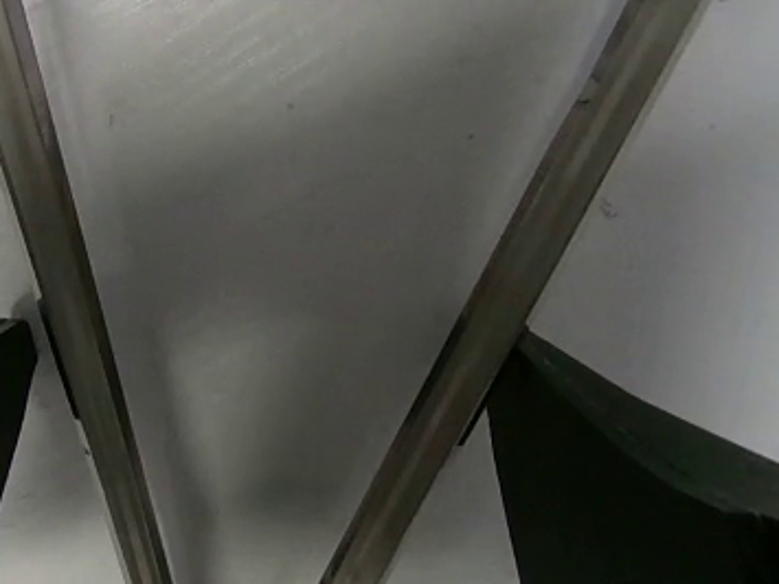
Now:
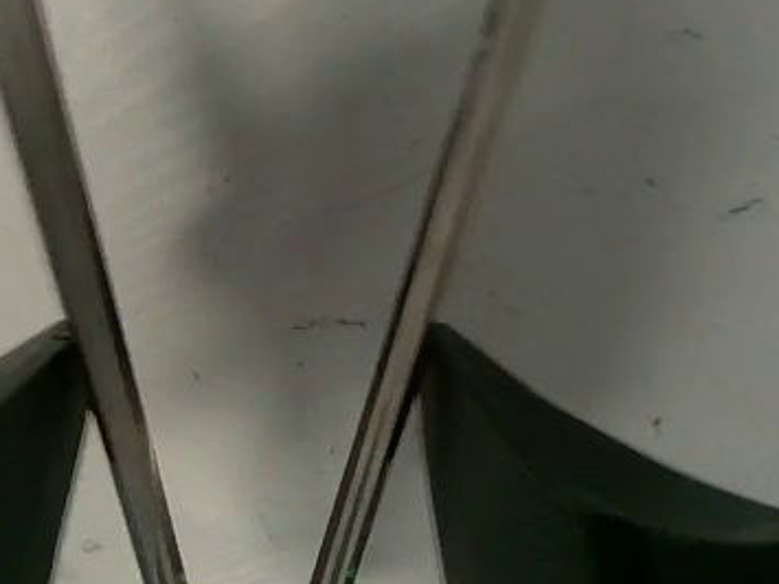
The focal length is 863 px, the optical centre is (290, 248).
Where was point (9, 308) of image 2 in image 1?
out of view
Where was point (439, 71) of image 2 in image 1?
hidden
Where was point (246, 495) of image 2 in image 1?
out of view
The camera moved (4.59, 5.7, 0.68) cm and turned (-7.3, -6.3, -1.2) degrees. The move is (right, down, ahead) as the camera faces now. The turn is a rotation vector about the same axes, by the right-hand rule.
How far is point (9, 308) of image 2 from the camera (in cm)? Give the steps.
In image 1: out of view, so can't triangulate
Estimated depth ≈ 19.4 cm
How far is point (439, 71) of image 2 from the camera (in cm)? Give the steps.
In image 1: hidden, so can't triangulate
Estimated depth ≈ 15.5 cm
